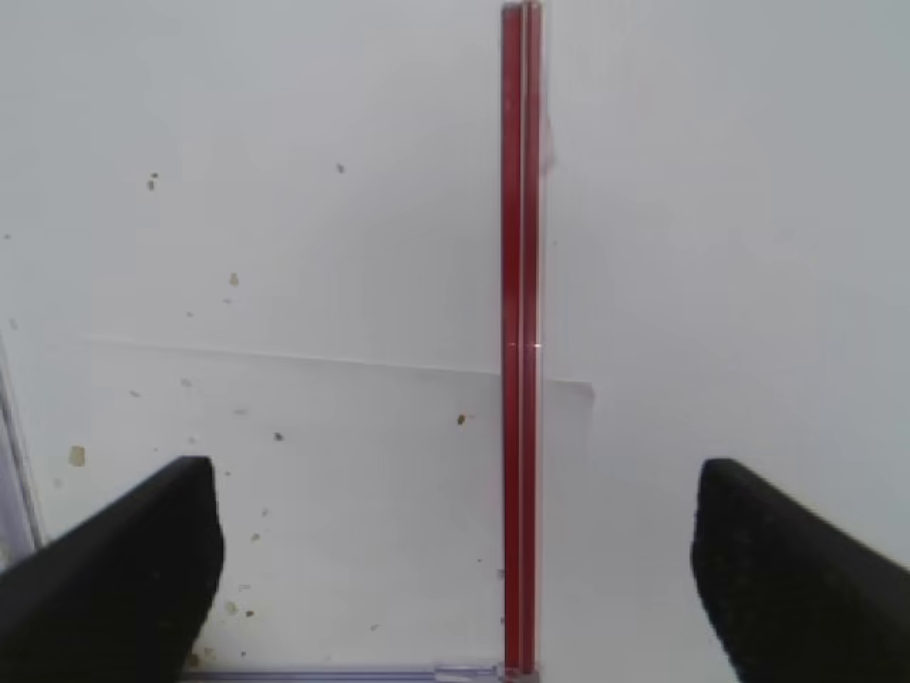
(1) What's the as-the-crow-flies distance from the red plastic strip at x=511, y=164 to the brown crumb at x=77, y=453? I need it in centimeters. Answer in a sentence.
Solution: The real-world distance between the red plastic strip at x=511, y=164 and the brown crumb at x=77, y=453 is approximately 16.4 centimetres.
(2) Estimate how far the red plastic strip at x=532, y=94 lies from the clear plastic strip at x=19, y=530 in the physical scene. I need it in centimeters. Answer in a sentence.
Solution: The vector from the clear plastic strip at x=19, y=530 to the red plastic strip at x=532, y=94 has a length of 21.5 centimetres.
